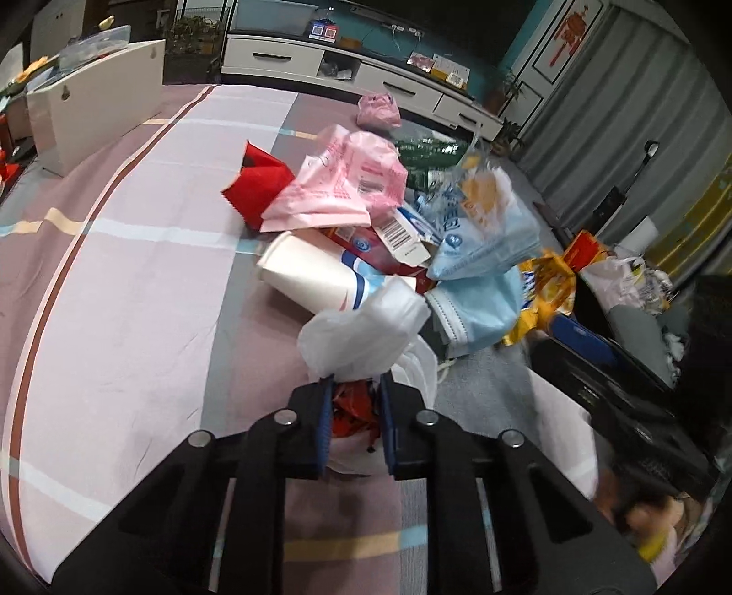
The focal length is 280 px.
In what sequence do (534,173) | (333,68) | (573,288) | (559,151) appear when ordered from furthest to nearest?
1. (534,173)
2. (559,151)
3. (333,68)
4. (573,288)

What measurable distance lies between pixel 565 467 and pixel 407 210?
30.4 centimetres

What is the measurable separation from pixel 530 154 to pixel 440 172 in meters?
2.697

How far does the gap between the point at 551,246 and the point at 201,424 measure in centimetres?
192.4

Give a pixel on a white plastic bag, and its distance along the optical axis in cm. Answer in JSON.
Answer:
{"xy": [362, 334], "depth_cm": 9.7}

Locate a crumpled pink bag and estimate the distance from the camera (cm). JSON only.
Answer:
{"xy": [378, 110], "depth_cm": 36.1}

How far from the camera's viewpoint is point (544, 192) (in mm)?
1983

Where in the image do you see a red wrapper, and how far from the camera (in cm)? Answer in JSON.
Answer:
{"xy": [261, 183], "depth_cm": 17.3}

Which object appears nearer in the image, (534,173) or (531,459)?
(531,459)

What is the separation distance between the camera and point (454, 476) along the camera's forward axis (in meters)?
0.054

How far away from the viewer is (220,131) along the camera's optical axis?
28.0 cm

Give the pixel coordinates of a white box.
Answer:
(92, 115)

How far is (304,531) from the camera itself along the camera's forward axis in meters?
0.115

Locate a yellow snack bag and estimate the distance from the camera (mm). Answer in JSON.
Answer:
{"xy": [549, 284], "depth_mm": 230}

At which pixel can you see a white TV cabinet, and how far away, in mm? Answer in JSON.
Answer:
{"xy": [366, 69], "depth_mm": 1338}

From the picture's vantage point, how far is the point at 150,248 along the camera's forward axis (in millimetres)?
173

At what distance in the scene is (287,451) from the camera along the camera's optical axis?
6.7cm

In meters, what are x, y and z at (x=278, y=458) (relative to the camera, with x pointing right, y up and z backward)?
(-0.020, -0.044, -0.063)

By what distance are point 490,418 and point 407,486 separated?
92mm

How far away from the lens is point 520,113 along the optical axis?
1.837 m

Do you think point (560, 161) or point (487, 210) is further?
point (560, 161)

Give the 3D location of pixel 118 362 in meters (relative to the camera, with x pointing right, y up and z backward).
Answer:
(-0.148, -0.043, -0.126)

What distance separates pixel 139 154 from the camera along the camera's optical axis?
0.218 meters
